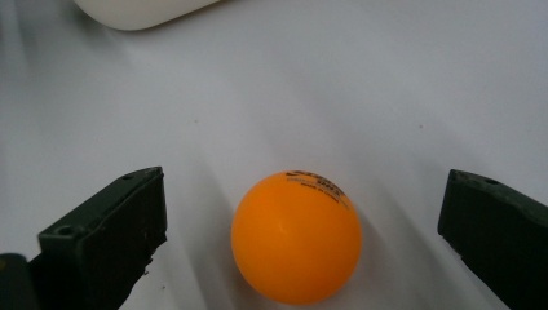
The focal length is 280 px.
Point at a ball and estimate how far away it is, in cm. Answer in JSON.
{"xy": [296, 237], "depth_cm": 7.3}
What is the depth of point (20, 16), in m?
0.185
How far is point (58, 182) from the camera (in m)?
0.126
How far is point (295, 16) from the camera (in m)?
0.170
